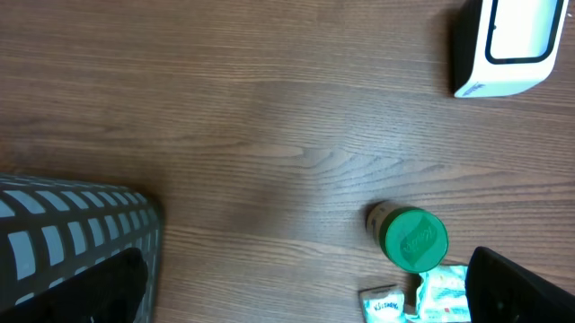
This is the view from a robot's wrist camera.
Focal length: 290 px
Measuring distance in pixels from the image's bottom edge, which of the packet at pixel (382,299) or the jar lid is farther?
the jar lid
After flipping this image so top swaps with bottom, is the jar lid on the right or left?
right
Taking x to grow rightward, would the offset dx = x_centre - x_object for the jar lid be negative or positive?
negative
